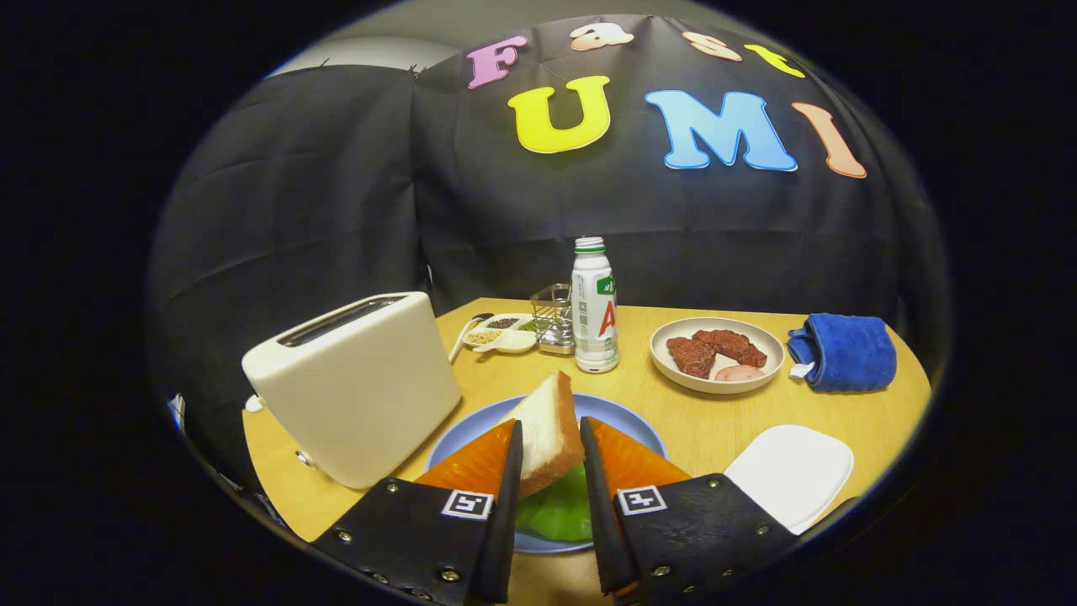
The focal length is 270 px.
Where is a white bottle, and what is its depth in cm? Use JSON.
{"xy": [593, 307], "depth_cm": 34.5}
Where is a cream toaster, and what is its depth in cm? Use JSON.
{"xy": [358, 383], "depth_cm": 17.8}
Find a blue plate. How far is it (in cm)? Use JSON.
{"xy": [627, 422], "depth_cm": 22.2}
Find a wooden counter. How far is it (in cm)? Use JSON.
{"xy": [698, 422], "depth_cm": 23.3}
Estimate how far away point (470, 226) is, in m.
0.831
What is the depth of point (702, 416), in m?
0.240
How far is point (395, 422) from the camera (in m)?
0.211
